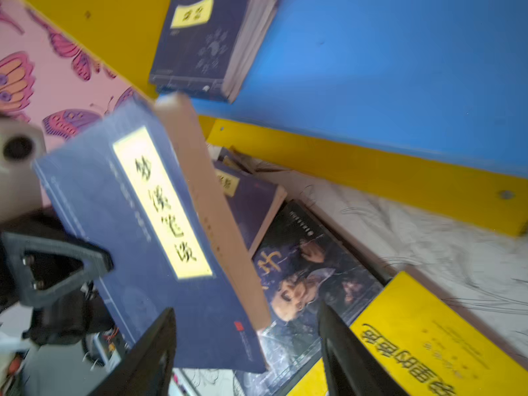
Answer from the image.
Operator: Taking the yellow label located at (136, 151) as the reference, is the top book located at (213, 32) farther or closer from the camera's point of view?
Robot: farther
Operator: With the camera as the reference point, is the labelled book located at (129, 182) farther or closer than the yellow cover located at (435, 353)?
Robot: closer
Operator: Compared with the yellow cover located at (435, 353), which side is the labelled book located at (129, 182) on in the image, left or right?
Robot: left
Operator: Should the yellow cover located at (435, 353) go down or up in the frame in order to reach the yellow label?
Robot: up
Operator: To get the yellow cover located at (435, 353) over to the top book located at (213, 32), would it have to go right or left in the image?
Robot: left
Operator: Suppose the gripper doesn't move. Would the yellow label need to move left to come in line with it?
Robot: no
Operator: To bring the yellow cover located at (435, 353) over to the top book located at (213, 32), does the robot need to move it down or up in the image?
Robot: up
